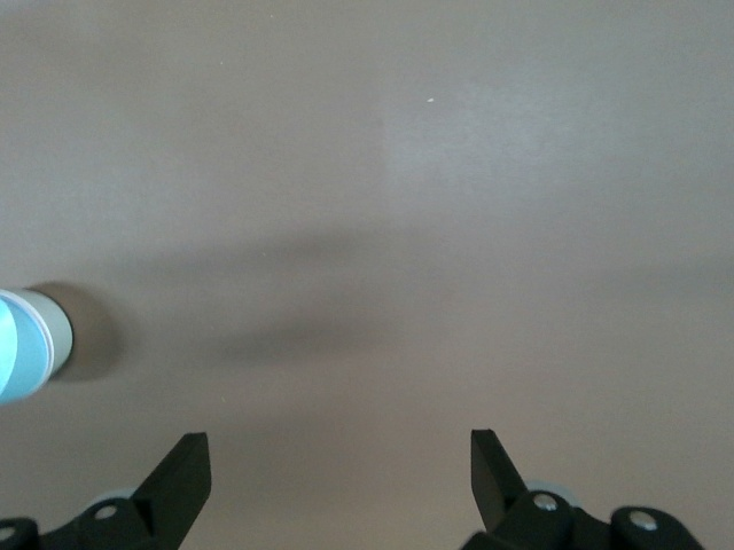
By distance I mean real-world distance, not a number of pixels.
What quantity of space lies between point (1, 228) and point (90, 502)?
0.34 m

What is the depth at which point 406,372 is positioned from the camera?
1.589 feet

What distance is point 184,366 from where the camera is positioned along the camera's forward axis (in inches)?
19.75

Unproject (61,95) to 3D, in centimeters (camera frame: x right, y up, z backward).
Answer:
(-31.9, 18.8, -45.4)

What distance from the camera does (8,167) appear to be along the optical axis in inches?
18.56

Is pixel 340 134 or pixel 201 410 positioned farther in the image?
pixel 201 410

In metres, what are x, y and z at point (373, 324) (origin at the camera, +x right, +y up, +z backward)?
(0.004, -0.052, -0.477)

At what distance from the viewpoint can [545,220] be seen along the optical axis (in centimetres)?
44.2

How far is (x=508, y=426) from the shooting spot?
1.600ft

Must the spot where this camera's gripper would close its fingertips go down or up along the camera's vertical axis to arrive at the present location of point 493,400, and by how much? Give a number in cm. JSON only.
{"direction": "down", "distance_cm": 7.5}

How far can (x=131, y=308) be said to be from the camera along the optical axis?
0.49 metres

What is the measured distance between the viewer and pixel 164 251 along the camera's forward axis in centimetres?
47.8

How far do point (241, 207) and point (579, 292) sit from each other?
1.184ft

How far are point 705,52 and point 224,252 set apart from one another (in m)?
0.50

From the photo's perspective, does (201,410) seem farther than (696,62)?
Yes

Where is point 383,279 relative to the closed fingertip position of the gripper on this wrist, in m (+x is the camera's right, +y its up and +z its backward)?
(0.025, 0.057, -0.303)

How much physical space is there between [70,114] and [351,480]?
1.648 feet

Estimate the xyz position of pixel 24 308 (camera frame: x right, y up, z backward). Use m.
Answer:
(-0.350, -0.033, -0.446)

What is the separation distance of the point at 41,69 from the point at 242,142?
220 mm

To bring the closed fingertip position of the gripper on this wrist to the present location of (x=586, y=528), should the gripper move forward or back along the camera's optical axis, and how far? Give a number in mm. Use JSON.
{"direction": "back", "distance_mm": 63}

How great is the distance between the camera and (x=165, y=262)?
0.48 m

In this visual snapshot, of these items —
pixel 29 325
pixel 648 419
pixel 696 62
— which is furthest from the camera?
pixel 648 419

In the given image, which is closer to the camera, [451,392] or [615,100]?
[615,100]

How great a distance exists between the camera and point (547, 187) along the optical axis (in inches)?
17.15

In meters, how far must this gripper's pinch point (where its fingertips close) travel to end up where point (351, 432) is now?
0.36

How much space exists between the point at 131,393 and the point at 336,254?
294 millimetres

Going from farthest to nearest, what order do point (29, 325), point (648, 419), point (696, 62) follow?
point (648, 419) → point (29, 325) → point (696, 62)
